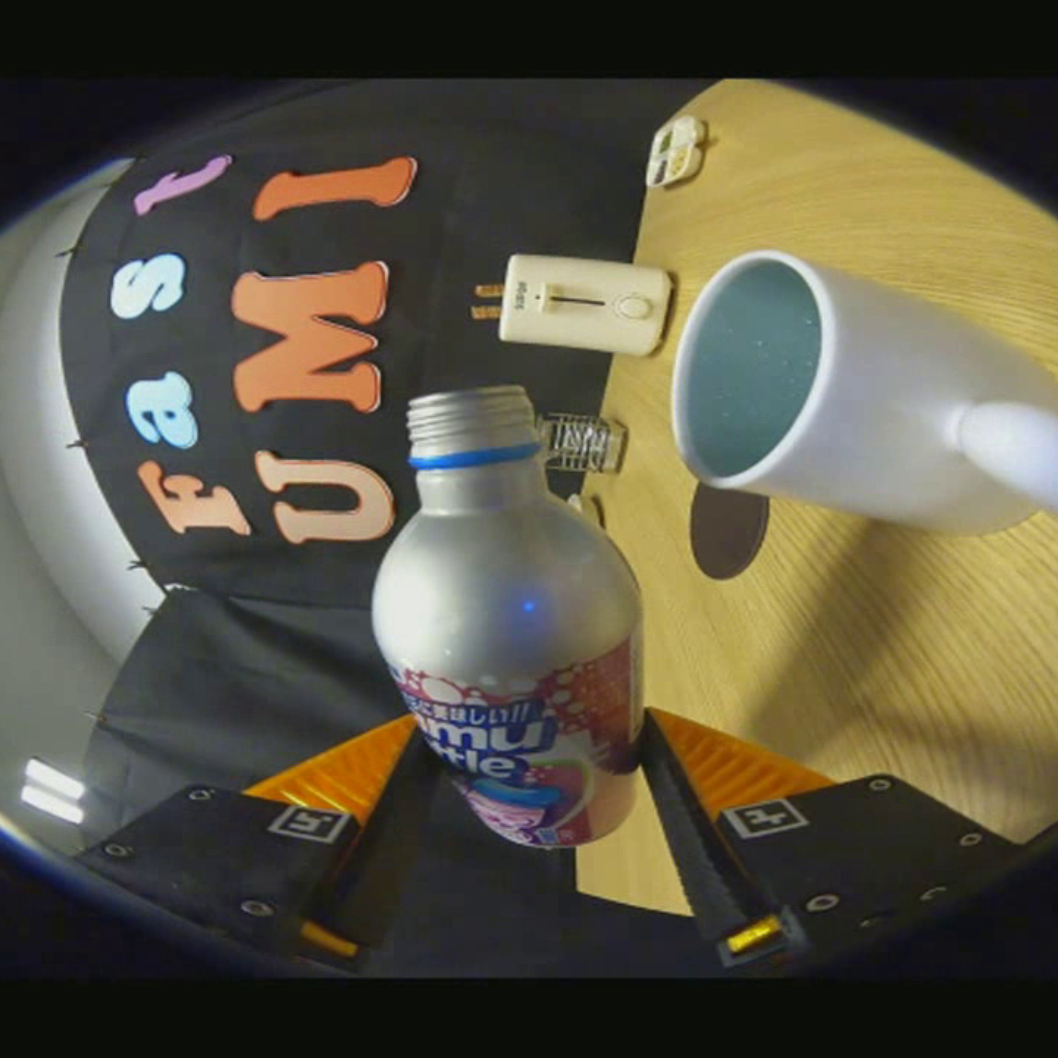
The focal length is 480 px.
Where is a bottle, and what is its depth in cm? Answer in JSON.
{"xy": [507, 597], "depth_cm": 9.4}
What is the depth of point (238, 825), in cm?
6.5
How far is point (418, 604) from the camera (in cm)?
9.8
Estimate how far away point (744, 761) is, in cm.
9.8
